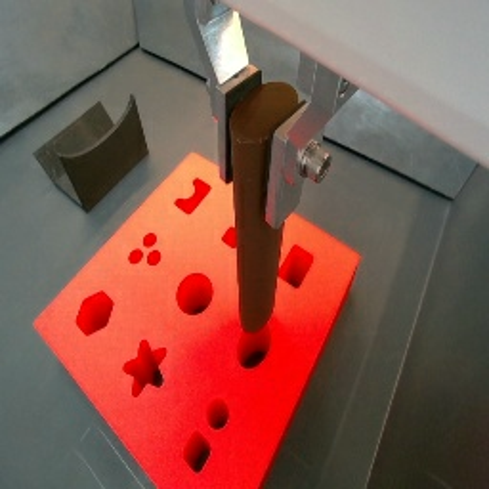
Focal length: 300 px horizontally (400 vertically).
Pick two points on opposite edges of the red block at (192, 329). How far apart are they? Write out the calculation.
Real span: about 23.0 cm
Opposite edges: (86, 264), (301, 396)
Span in the image = sqrt((301 - 86)^2 + (396 - 264)^2) = 252 px
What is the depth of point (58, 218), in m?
0.41
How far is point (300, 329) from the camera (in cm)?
26.3
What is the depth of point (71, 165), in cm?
37.2
